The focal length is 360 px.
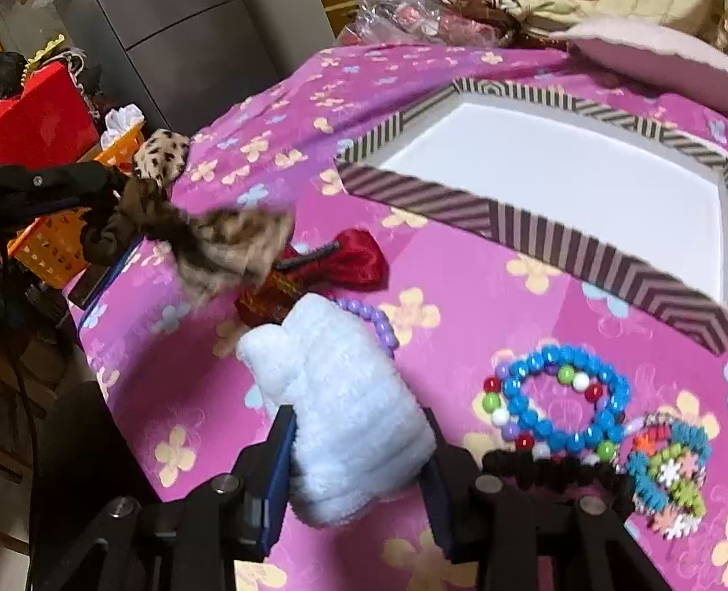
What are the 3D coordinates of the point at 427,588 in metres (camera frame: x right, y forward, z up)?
(0.030, 0.114, -0.127)

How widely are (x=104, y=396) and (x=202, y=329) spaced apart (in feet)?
0.392

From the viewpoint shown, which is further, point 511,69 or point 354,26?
point 354,26

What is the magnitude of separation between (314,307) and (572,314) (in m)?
0.152

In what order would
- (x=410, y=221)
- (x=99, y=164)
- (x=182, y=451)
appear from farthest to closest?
(x=410, y=221) → (x=182, y=451) → (x=99, y=164)

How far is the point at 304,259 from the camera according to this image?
241mm

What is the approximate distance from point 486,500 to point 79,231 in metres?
0.579

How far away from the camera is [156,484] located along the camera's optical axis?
17.8cm

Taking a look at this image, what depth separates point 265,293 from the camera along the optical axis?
0.235 m

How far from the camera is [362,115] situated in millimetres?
412

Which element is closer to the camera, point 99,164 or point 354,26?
point 99,164

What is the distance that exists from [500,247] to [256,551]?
22.5cm

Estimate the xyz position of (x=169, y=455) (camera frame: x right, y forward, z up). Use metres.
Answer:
(-0.128, 0.190, -0.103)

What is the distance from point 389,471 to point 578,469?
0.093m

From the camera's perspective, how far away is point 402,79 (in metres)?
0.526

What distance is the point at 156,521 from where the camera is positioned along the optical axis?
5.8cm

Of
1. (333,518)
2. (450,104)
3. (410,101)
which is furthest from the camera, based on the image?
(410,101)

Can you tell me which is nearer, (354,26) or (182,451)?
(182,451)

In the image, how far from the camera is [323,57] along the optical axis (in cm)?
68.7

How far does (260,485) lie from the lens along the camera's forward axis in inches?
2.78

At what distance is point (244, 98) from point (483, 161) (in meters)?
1.326

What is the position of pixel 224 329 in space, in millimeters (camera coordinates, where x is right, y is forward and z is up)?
(-103, 248, -24)

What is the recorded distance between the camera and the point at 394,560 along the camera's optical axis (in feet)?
0.416
